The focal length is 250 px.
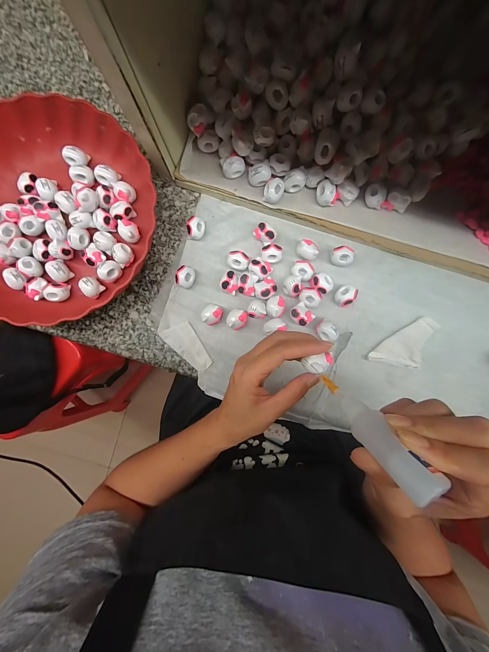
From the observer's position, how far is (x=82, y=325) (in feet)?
1.005

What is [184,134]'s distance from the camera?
0.271 meters

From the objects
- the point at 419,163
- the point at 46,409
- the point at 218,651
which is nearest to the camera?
the point at 218,651

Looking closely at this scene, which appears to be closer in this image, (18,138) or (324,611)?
(324,611)

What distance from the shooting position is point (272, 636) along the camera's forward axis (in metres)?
0.153

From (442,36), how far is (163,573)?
0.577m

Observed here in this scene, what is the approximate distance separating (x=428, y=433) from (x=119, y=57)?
11.98 inches

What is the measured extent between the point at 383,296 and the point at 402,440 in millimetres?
204

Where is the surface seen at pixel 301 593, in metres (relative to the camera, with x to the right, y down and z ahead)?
(0.042, 0.195, 0.179)

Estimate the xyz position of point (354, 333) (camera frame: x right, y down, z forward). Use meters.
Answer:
(0.133, 0.009, 0.295)

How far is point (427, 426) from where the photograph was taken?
138mm

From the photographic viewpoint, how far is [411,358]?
0.950 feet

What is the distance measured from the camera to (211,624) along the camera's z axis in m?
0.158

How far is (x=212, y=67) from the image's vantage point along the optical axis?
25.1 centimetres

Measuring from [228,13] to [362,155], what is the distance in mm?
185

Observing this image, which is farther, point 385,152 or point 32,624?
point 385,152

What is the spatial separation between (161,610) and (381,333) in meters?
0.307

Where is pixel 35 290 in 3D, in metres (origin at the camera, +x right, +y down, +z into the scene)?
(-0.245, -0.042, 0.288)

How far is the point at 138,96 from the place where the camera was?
0.192 m

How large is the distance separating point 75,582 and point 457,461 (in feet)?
0.855

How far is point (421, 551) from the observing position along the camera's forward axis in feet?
0.794

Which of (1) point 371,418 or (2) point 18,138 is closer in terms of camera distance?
(1) point 371,418

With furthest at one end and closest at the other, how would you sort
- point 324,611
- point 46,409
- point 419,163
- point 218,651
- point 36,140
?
point 46,409 > point 36,140 > point 419,163 > point 324,611 > point 218,651
